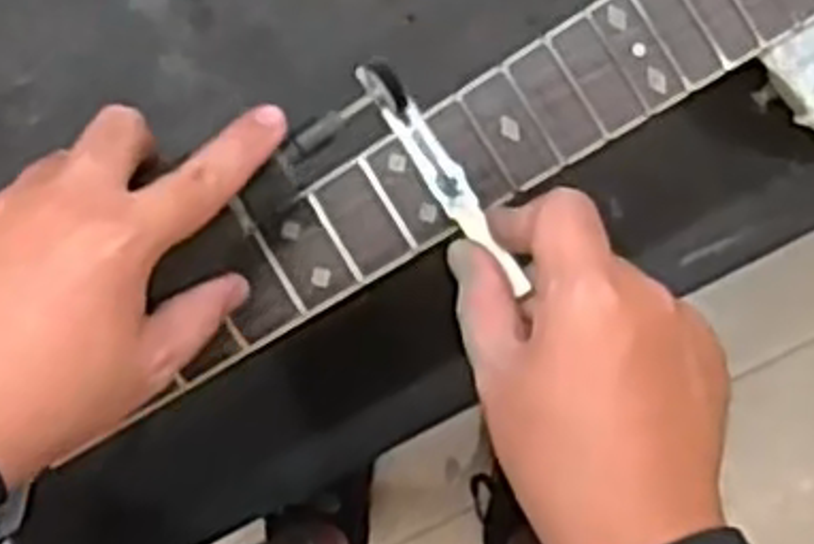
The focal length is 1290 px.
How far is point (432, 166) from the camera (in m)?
0.534
